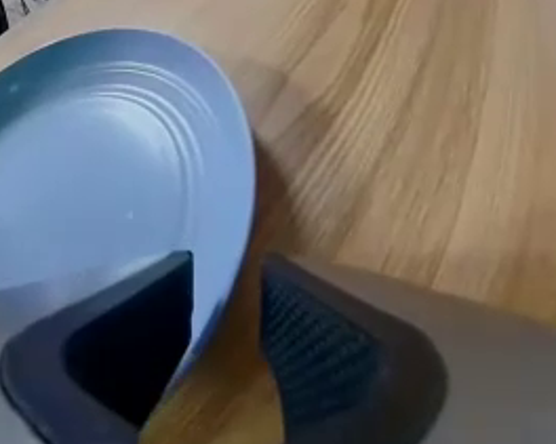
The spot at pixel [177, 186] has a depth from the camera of 15.6 centimeters.
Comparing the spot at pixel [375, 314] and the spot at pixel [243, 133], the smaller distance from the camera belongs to the spot at pixel [375, 314].
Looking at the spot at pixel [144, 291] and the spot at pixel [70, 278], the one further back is the spot at pixel [70, 278].
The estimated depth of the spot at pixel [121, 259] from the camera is 14.5 centimeters.
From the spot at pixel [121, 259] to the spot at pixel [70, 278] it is 3.0 centimeters.
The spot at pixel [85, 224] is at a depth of 15.7 centimeters.
